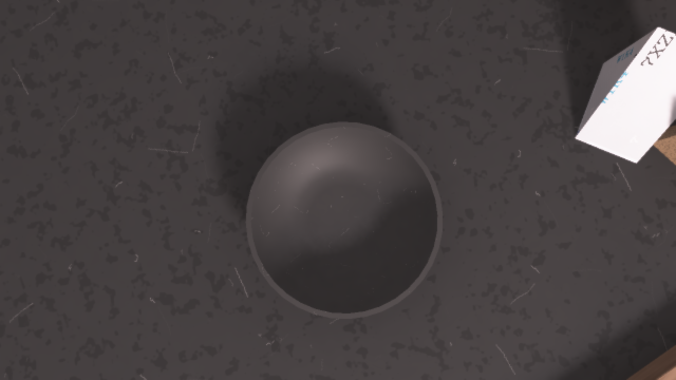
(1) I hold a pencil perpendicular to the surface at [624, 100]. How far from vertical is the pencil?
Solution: 47 degrees
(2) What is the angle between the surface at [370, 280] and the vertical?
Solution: 51 degrees
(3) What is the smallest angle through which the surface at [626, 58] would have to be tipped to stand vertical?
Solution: 0 degrees
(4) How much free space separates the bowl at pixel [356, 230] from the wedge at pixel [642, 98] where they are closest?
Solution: 10 cm
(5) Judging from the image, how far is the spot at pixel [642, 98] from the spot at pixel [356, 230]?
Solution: 18 cm
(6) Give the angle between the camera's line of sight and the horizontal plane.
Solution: 85 degrees
